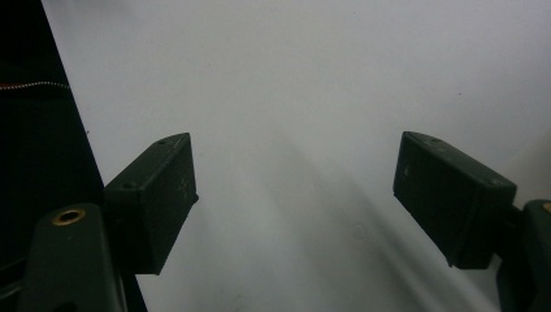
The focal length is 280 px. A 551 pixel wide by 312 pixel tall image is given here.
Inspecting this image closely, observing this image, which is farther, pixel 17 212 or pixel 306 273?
pixel 17 212

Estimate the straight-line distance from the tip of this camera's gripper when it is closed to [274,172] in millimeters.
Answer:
35

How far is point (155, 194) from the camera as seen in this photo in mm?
75

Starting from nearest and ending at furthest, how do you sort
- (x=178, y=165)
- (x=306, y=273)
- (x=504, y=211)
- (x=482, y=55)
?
(x=504, y=211) → (x=178, y=165) → (x=306, y=273) → (x=482, y=55)

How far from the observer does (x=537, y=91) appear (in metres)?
0.135

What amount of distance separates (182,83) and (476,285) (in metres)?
0.187

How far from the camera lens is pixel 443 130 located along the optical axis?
0.137 meters

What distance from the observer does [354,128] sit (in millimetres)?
148

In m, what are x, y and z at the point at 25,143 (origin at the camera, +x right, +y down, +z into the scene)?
(-0.166, -0.009, 0.187)

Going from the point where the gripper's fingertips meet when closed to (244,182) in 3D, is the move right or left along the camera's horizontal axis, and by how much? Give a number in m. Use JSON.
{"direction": "left", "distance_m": 0.024}

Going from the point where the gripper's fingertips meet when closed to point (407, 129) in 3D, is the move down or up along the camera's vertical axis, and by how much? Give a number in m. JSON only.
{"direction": "up", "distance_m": 0.022}

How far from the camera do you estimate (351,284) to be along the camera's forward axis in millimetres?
117

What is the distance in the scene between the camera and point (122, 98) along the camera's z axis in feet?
0.634

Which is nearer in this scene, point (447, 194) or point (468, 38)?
point (447, 194)

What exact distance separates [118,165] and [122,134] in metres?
0.022

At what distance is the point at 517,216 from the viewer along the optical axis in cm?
6.8

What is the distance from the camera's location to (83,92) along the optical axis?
204mm

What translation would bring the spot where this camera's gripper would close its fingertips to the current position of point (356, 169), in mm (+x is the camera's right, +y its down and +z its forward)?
(31, -2, 25)

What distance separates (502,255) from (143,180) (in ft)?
0.303

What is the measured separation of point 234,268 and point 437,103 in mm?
130

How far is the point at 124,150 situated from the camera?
174 millimetres

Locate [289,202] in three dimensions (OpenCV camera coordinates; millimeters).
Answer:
(7, 22, 138)

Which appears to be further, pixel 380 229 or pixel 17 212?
pixel 17 212

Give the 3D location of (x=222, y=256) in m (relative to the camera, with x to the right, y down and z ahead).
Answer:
(-0.024, 0.047, 0.134)

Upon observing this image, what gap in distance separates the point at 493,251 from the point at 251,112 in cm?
12.7

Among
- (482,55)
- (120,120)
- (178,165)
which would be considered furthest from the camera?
(120,120)
